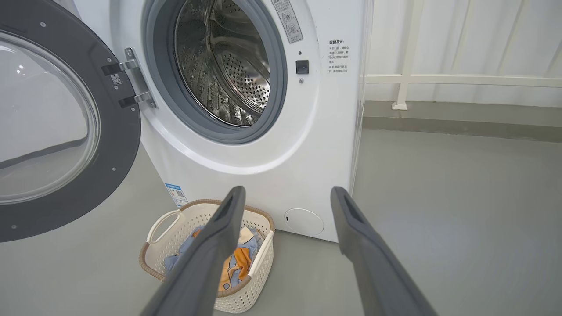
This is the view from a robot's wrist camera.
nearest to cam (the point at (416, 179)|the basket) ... basket
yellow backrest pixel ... no yellow backrest visible
